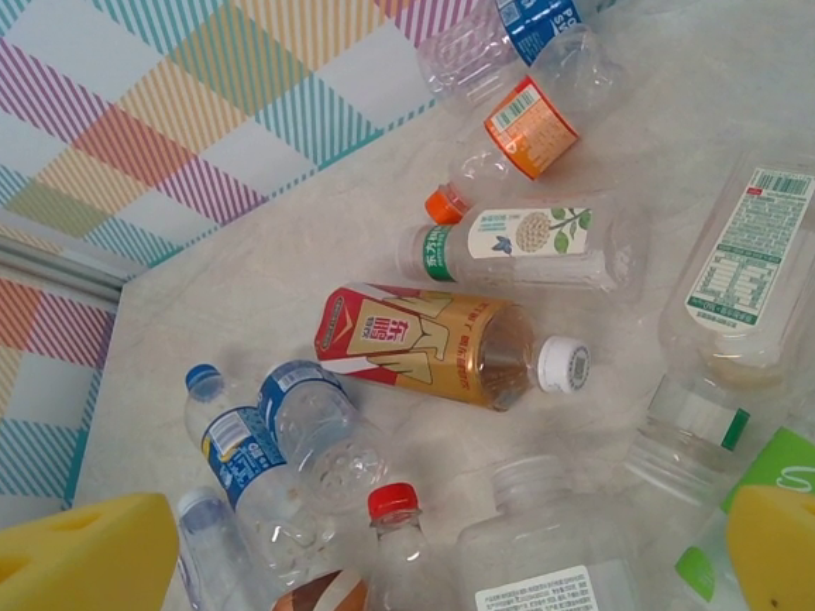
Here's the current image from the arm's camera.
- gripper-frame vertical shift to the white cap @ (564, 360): Down: 0.078 meters
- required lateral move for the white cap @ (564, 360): Right
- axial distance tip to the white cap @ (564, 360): 0.178 meters
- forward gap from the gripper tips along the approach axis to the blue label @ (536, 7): 0.358 meters
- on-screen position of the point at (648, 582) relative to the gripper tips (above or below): Below
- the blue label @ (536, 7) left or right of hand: Right
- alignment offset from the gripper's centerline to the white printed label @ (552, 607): Right: 0.048 meters / down: 0.154 meters
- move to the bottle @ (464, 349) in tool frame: Right: 0.011 meters / down: 0.082 meters / forward: 0.196 meters
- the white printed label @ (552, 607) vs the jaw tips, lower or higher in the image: Lower
